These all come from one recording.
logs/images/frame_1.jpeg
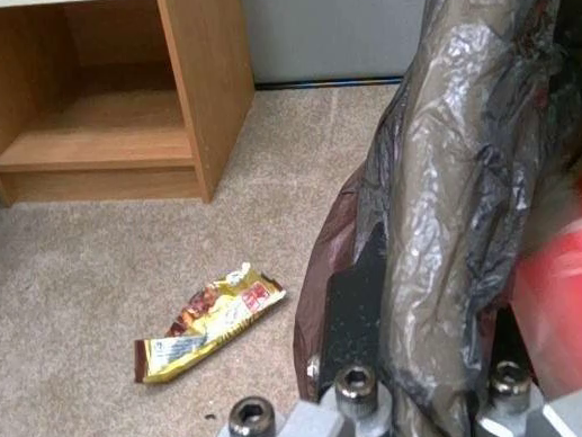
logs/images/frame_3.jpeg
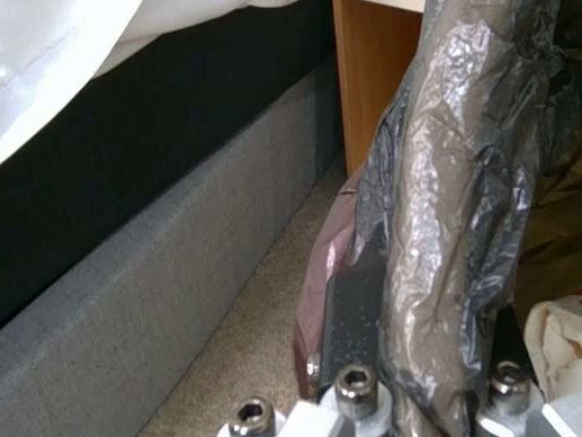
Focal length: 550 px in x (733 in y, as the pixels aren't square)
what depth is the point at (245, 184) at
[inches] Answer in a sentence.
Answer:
It's 27.9 in away.
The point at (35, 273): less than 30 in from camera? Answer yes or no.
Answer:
yes
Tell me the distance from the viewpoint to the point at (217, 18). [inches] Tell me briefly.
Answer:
23.2 in or so.
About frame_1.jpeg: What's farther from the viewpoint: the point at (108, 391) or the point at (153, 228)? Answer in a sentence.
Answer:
The point at (153, 228) sits farther back.
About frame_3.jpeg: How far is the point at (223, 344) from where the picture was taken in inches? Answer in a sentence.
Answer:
The depth is 27.6 in.
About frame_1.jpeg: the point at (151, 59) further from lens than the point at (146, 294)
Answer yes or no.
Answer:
yes
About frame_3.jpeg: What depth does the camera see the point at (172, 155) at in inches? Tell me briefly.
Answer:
Depth: 23.4 in.
